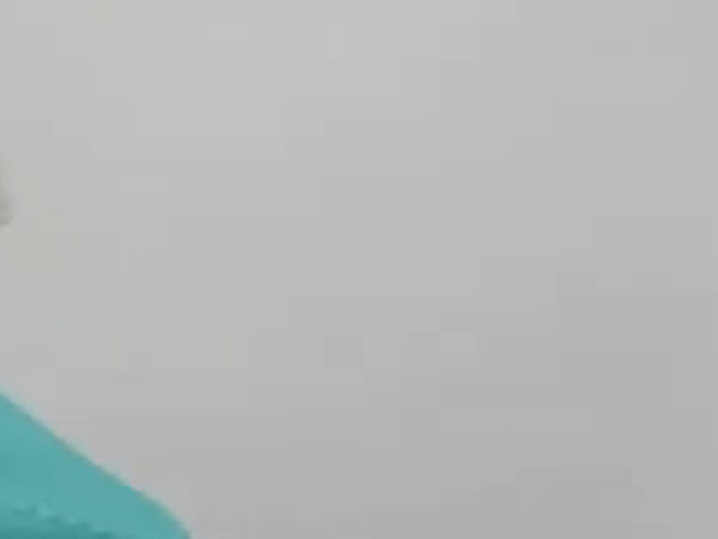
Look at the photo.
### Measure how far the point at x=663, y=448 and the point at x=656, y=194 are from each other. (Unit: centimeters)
7.2 centimeters

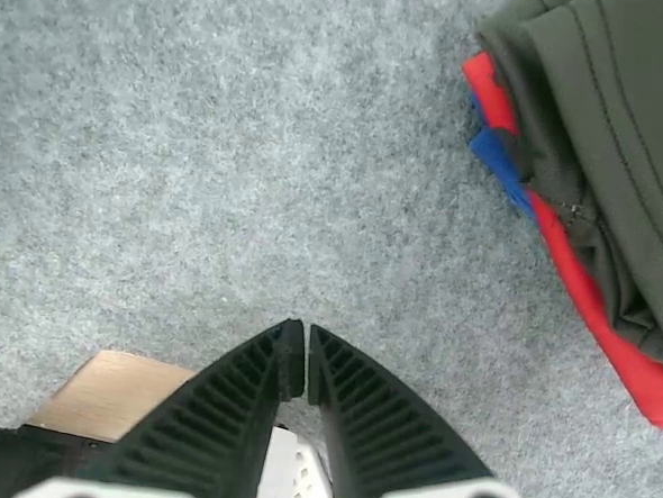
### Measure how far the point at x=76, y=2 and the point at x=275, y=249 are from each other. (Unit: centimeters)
11.7 centimeters

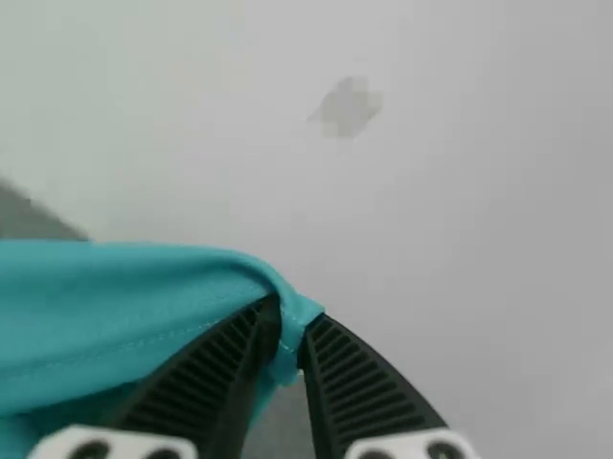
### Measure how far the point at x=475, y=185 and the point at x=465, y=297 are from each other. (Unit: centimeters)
15.0 centimeters

